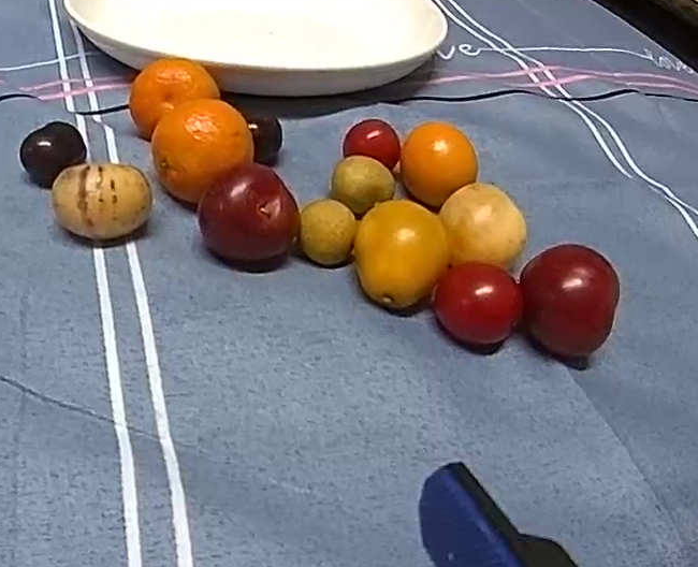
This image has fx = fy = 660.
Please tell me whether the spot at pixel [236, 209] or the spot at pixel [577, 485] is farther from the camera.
the spot at pixel [236, 209]
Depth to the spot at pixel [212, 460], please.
18.9 centimetres
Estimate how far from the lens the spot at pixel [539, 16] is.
53.8 centimetres
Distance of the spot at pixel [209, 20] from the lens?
43.0 centimetres
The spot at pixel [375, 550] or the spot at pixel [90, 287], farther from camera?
the spot at pixel [90, 287]
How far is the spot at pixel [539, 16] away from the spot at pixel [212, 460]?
49.9 centimetres
